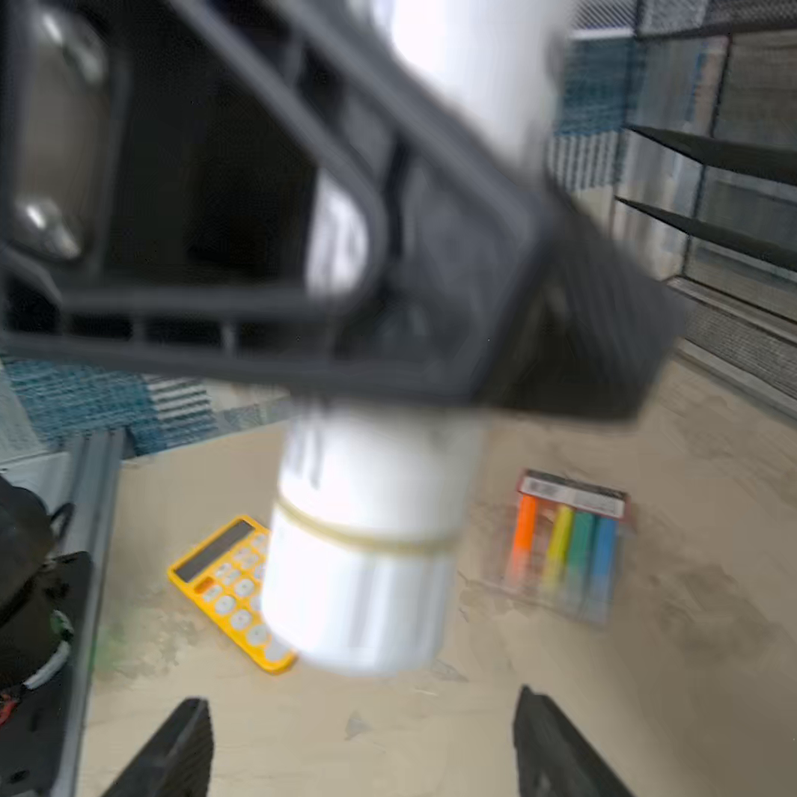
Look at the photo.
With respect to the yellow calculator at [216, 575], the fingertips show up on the right side of the frame.
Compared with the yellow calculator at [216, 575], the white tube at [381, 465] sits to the right in the photo.
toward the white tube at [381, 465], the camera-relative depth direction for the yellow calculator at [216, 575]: closer
